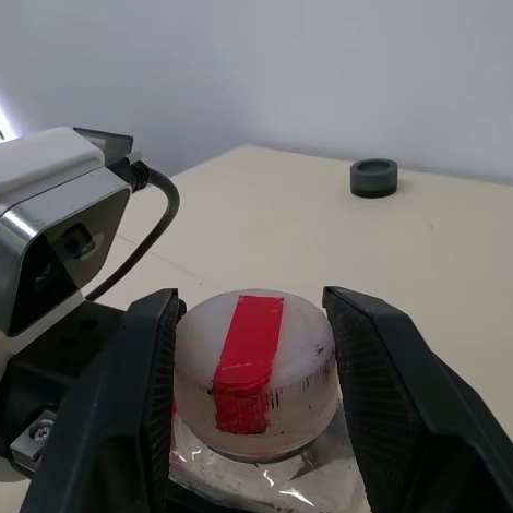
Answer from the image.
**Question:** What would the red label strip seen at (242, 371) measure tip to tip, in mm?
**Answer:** 32mm

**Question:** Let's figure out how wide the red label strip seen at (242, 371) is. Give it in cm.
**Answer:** 1.0cm

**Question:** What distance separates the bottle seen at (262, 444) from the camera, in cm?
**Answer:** 8.7cm

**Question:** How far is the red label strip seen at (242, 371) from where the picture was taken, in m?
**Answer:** 0.084m

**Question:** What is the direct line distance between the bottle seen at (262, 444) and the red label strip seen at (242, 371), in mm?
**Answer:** 17mm

